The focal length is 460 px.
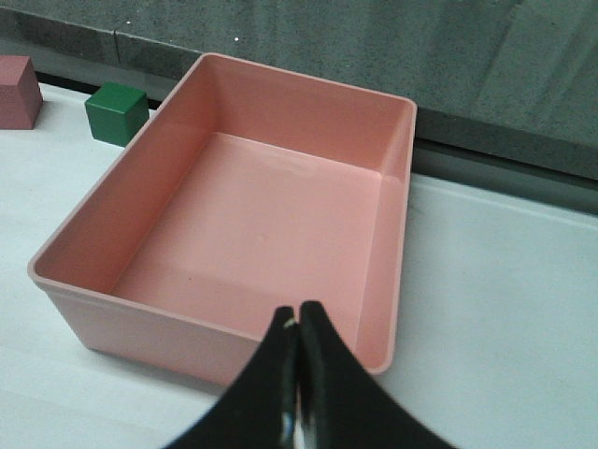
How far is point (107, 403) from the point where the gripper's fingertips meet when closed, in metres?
0.274

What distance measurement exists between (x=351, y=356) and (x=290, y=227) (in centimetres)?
38.1

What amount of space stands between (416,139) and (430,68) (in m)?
0.095

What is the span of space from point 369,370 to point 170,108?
0.300 meters

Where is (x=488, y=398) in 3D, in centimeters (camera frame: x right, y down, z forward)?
(14.9, 14.8, 37.1)

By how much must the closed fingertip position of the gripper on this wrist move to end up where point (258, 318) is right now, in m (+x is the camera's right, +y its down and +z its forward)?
(-0.038, 0.057, 0.273)

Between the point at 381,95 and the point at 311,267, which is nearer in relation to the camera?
the point at 311,267

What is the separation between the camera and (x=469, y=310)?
429 mm

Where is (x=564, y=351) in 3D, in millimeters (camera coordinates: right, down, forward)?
(234, 121, 411)

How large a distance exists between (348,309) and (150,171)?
219mm

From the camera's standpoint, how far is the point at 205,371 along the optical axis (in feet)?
1.095

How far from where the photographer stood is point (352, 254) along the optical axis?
0.455 meters

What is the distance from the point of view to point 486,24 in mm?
668

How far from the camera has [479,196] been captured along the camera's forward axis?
21.46 inches

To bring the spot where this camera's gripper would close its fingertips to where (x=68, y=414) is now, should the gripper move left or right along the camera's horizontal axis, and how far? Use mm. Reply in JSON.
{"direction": "left", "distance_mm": 163}

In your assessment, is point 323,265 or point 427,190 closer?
point 323,265

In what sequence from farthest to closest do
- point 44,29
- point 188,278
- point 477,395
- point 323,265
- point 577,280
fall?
point 44,29 → point 577,280 → point 323,265 → point 188,278 → point 477,395

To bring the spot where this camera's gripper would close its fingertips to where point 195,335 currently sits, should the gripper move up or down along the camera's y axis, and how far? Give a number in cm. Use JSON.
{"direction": "down", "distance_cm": 4.5}

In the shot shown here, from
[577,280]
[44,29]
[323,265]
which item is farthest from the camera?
[44,29]

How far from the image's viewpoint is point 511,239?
1.645ft

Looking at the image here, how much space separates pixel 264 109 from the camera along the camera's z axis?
0.525 metres

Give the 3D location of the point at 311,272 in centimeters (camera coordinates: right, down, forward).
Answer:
(0.9, 5.5, 43.2)

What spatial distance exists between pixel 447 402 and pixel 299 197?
0.804 feet

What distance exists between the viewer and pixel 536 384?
0.385m

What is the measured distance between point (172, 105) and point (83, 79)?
0.213 m

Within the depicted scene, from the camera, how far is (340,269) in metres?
0.440

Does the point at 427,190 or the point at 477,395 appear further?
the point at 427,190
